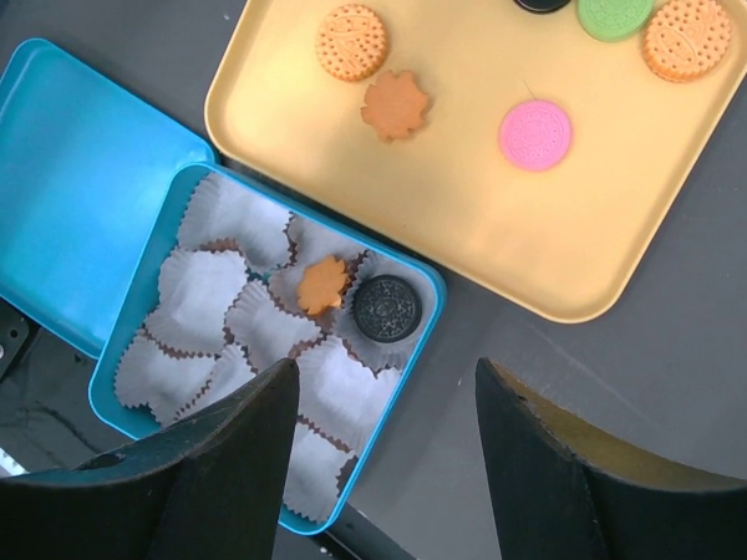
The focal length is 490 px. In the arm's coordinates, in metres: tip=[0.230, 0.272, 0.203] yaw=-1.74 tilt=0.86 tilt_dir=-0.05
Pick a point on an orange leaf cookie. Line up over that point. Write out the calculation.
Orange leaf cookie: pixel (394, 108)
Spot straight below the gripper: (423, 333)
Error right in the picture ~ -0.024 m
Error up in the picture ~ 0.144 m
Picture right, in the arm's axes = (cos(yaw), sin(yaw)) = (cos(-1.74), sin(-1.74)) = (-0.168, -0.986)
Picture up, in the arm's axes = (-sin(yaw), cos(yaw)) = (0.986, -0.168)
Move = error right * picture right + error up * picture up = -0.024 * (-0.168, -0.986) + 0.144 * (0.986, -0.168) = (0.146, -0.001) m
Goal = tip + move = (0.230, 0.272) + (0.146, -0.001) = (0.376, 0.271) m
Length of the move = sqrt(0.146**2 + (-0.001)**2) = 0.146 m
Lined up already (within 0.02 m)? 0.146 >= 0.02, so no
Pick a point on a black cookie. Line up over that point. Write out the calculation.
Black cookie: pixel (386, 308)
Spot straight below the gripper: (423, 333)
Error right in the picture ~ -0.029 m
Error up in the picture ~ 0.013 m
Picture right, in the arm's axes = (cos(yaw), sin(yaw)) = (cos(-1.74), sin(-1.74)) = (-0.168, -0.986)
Picture up, in the arm's axes = (-sin(yaw), cos(yaw)) = (0.986, -0.168)
Move = error right * picture right + error up * picture up = -0.029 * (-0.168, -0.986) + 0.013 * (0.986, -0.168) = (0.018, 0.026) m
Goal = tip + move = (0.230, 0.272) + (0.018, 0.026) = (0.248, 0.298) m
Length of the move = sqrt(0.018**2 + 0.026**2) = 0.032 m
Lined up already (within 0.02 m)? 0.032 >= 0.02, so no
